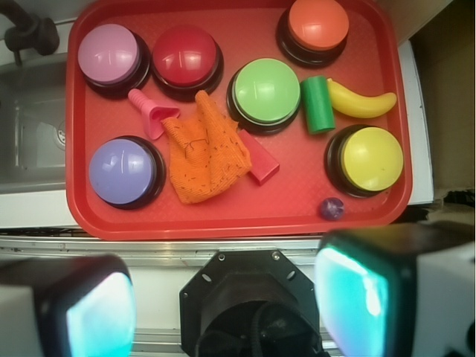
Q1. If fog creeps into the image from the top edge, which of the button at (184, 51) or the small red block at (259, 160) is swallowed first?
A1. the button

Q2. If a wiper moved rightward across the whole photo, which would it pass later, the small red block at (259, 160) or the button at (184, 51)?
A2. the small red block

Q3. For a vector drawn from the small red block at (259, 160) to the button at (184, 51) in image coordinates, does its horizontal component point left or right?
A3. left

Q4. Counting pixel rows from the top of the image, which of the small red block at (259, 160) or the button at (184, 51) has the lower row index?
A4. the button

